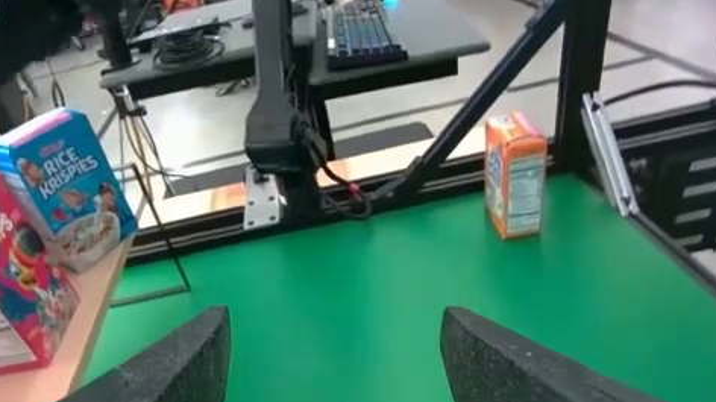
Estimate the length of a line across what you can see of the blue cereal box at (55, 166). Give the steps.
Real size ~ 12.7 cm
Edges: (24, 122), (113, 247)
Size in pixels = sqrt((113 - 24)**2 + (247 - 122)**2) = 153 px
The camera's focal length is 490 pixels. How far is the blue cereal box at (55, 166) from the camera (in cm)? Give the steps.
Depth = focal length * real size / size in pixels = 490 * 12.7 / 153 = 40.7 cm
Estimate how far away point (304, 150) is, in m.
0.603
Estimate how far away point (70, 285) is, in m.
0.393
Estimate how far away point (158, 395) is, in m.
0.066
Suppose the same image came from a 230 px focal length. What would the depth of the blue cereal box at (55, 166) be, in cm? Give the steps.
Depth = focal length * real size / size in pixels = 230 * 12.7 / 153 = 19.1 cm
